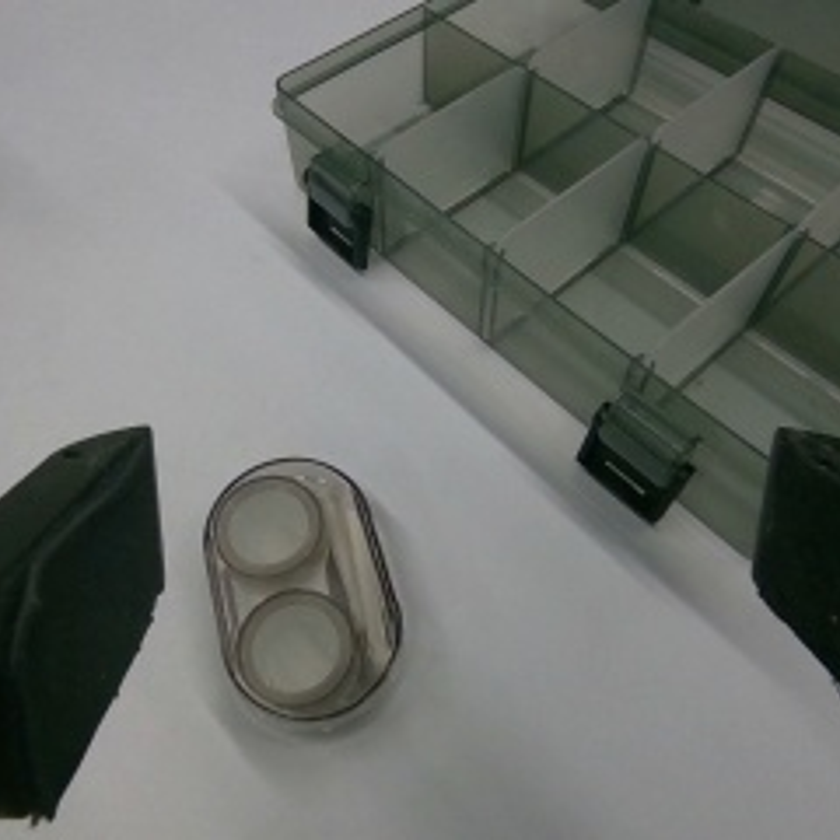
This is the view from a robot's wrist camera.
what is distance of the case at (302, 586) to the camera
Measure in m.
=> 0.176 meters.
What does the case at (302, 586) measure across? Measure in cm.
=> 4.1 centimeters.
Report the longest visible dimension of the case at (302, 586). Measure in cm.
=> 6.2 centimeters.
